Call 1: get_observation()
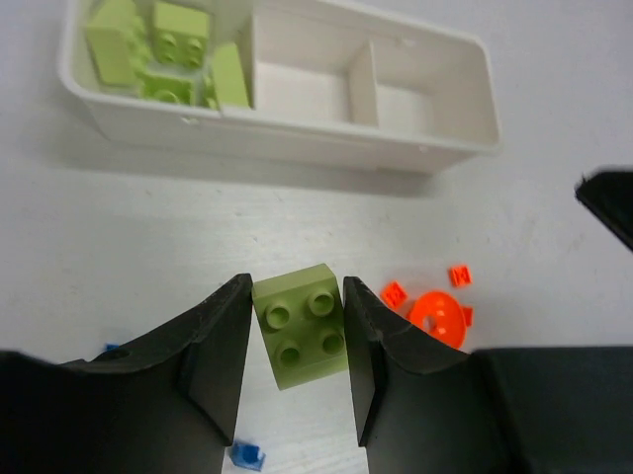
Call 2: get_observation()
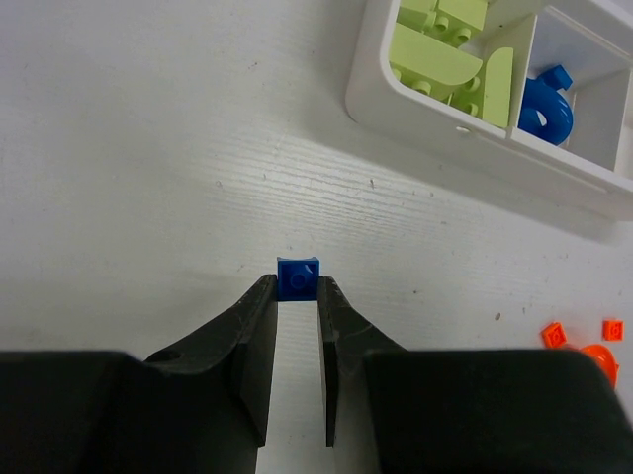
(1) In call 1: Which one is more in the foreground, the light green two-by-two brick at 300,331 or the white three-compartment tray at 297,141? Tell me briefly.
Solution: It looks like the light green two-by-two brick is nearer.
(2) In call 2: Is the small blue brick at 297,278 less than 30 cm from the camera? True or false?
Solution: true
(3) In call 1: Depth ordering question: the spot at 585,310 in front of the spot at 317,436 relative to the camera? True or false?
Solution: false
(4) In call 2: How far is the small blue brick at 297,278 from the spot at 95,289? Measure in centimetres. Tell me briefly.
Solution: I get 10.2 cm.
